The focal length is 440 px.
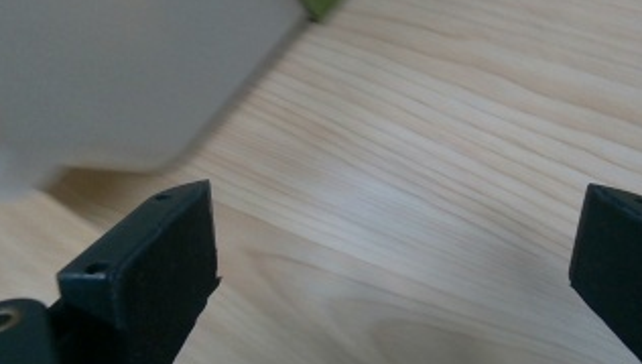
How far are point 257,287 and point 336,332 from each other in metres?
0.03

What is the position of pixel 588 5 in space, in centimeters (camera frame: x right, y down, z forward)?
(12.2, -8.1, 19.3)

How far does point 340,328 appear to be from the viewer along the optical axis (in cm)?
13.2

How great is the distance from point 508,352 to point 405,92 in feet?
0.34

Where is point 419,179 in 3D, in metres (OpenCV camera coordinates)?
(0.035, -0.001, 0.156)

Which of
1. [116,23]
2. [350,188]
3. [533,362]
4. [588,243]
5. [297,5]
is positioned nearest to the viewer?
[588,243]

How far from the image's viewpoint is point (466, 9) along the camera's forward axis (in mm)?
203

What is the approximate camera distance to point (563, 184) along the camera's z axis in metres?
0.15

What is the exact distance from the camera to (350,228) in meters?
0.15

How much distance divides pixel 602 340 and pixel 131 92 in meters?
0.16

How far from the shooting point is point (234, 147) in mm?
177

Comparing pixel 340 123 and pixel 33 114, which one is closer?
pixel 33 114

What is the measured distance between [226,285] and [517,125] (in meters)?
0.12

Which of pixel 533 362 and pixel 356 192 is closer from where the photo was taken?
pixel 533 362

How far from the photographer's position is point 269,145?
0.575 ft

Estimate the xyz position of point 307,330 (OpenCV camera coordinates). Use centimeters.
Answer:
(-0.4, 4.5, 13.3)

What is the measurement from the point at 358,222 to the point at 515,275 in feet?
0.17

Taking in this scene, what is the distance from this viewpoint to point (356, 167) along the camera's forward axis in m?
0.16

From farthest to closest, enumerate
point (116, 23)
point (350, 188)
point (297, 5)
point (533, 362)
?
point (297, 5), point (350, 188), point (116, 23), point (533, 362)

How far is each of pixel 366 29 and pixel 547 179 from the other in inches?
4.19

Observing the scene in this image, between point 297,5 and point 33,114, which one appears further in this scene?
point 297,5

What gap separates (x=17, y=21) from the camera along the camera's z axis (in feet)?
0.39

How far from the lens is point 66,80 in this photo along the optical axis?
0.438ft
